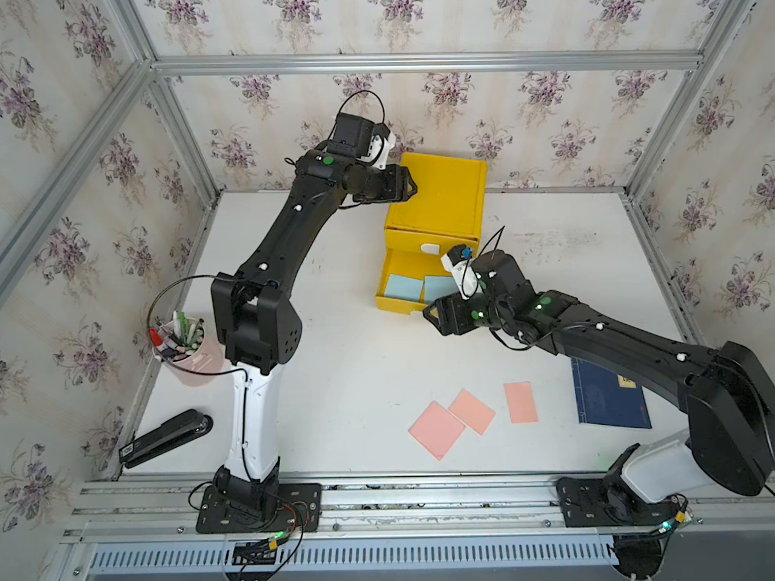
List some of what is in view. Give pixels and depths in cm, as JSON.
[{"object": "pink pen holder cup", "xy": [165, 338], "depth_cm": 83.5}, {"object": "pink sticky pad", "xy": [520, 399], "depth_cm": 87.7}, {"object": "dark blue book", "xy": [602, 400], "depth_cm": 86.0}, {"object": "pink sticky pad", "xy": [468, 408], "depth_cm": 86.6}, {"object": "pink sticky pad large", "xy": [436, 428], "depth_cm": 83.8}]
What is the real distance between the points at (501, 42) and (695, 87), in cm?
45.7
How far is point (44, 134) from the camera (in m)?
0.708
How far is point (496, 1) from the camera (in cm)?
90.4
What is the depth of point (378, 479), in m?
0.779
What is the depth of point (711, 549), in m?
0.720
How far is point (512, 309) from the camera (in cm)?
65.6
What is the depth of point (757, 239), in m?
0.886
